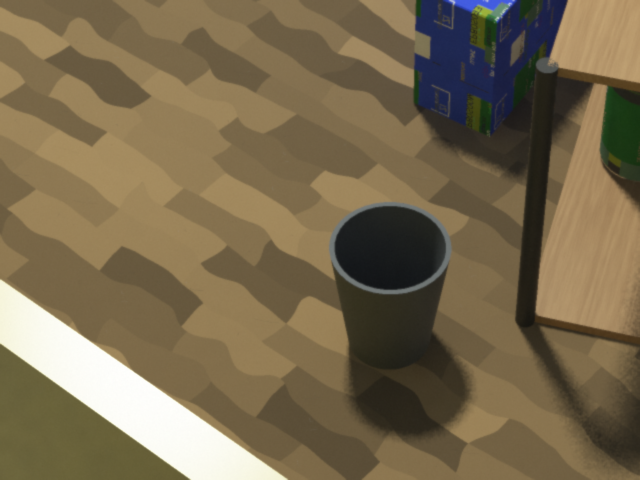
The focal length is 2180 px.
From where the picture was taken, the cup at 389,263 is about 1.30 m away.
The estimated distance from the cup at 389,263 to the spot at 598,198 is 0.16 m.
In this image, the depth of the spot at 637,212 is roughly 1.37 m.
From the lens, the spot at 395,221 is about 1.28 m away.
